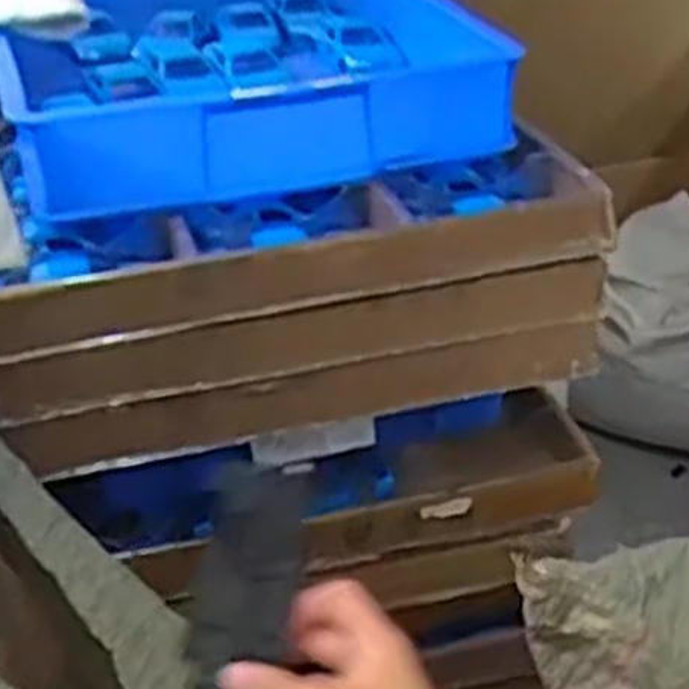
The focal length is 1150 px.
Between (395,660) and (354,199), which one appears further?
(354,199)

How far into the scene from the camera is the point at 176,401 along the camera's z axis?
2.700ft

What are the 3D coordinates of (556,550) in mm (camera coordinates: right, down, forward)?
(179, 174, 956)

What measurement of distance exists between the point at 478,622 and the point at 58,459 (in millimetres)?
386

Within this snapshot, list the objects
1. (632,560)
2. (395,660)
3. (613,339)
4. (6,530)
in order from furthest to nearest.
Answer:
(613,339), (632,560), (6,530), (395,660)

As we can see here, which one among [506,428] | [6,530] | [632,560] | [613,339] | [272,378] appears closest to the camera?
[6,530]

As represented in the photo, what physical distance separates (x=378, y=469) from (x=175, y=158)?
0.291 meters

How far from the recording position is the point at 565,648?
2.234ft

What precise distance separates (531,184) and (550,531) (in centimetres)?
28.5

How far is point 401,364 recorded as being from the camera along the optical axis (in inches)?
33.59

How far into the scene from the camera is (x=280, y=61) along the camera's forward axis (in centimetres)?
103.0

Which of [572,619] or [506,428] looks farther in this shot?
[506,428]

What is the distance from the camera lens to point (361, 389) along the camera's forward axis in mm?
854

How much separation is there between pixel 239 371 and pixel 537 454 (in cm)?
31.9

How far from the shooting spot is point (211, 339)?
0.796 metres

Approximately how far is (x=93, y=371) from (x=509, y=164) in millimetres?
377

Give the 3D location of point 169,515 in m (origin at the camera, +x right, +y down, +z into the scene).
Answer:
(-0.136, 0.133, 0.901)

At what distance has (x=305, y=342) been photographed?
2.692ft

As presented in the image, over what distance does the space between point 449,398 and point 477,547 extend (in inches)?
5.95

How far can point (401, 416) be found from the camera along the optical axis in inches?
35.68

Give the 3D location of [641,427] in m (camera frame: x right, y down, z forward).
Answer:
(0.475, 0.132, 1.814)

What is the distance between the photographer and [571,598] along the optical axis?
0.637 m

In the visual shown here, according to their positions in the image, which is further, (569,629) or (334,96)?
(334,96)
